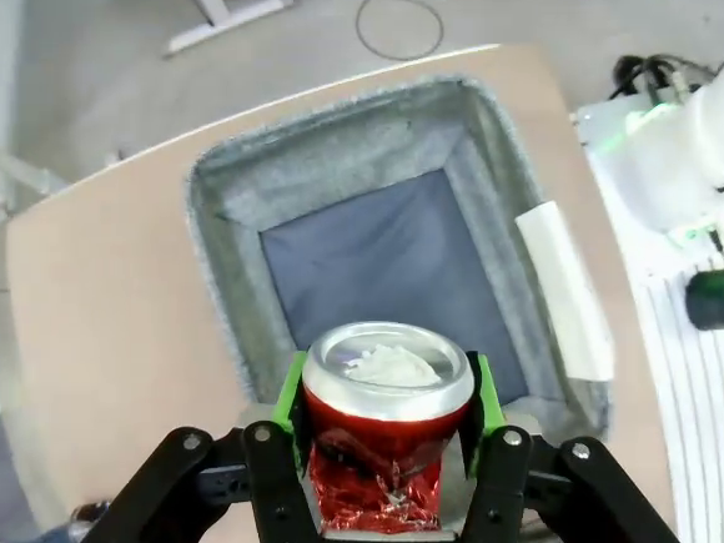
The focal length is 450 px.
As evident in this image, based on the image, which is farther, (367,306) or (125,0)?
(125,0)

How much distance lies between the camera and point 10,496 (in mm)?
1229

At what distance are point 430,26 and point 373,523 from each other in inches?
60.05

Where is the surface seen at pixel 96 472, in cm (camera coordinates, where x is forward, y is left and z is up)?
(36.0, 26.0, -19.8)

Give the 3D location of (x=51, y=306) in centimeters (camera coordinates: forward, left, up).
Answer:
(38.3, 31.4, -3.6)

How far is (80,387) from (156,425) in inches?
3.64

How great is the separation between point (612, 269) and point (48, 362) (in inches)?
21.58

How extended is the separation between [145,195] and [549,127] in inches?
15.01

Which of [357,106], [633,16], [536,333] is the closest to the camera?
[357,106]

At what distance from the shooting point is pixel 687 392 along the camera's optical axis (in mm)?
479

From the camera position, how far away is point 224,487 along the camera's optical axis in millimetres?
103

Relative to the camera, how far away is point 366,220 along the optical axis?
0.369 metres

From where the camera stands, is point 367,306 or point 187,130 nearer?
point 367,306

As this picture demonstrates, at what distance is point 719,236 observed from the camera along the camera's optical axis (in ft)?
1.512

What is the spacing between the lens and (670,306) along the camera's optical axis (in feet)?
1.612

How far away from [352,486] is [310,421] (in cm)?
2.2

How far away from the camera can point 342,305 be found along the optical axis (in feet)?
1.185

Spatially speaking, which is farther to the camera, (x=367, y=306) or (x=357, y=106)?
(x=367, y=306)

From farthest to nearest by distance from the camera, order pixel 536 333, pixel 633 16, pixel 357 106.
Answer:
pixel 633 16 → pixel 536 333 → pixel 357 106

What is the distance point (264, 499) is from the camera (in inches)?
3.30

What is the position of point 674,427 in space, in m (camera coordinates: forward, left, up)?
(0.473, -0.414, -0.207)

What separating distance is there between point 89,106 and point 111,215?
1.368m

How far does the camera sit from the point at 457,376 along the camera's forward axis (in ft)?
0.395
